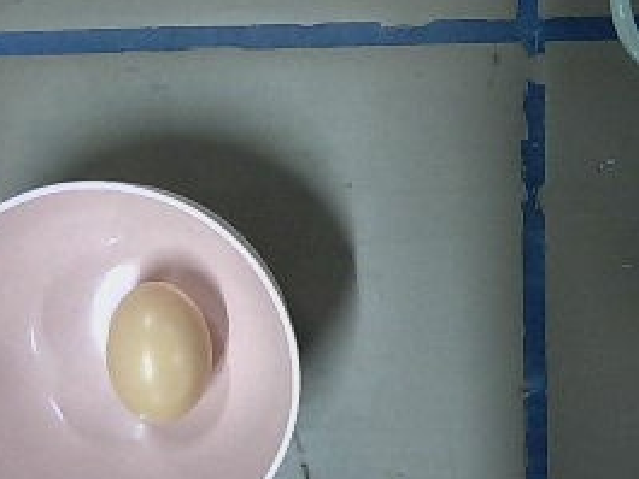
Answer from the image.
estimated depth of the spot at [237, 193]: 488 mm.
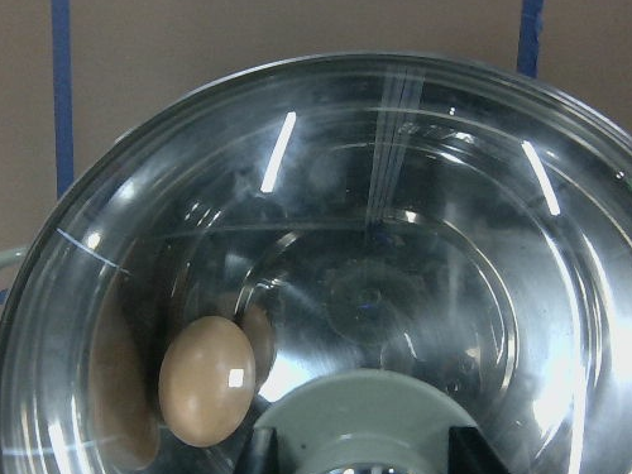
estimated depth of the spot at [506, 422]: 277 mm.
